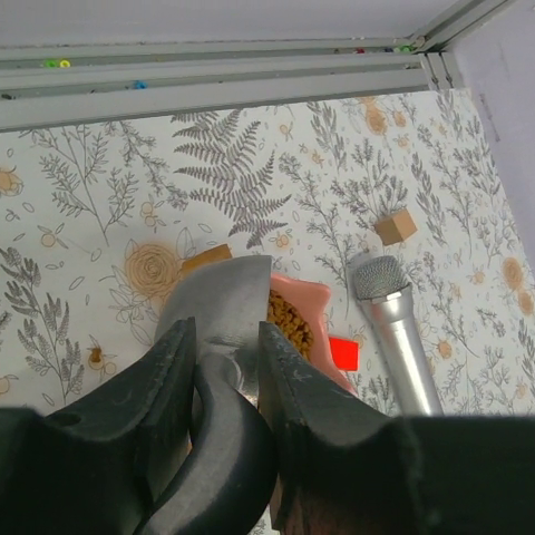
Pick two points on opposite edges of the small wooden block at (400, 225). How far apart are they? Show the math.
True span ≈ 3.5 cm
Endpoints: (379, 237), (412, 219)
Apparent span = sqrt((412 - 379)^2 + (237 - 219)^2) = 38 px
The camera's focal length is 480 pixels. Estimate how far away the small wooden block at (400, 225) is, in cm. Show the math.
Distance = focal length * true span / apparent span = 480 * 3.5 / 38 = 44.2 cm
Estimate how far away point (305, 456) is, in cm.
6.4
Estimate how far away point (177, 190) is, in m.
0.382
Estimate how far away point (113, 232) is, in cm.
35.0
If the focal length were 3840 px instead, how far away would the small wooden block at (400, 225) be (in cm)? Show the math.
Distance = focal length * true span / apparent span = 3840 * 3.5 / 38 = 353.7 cm
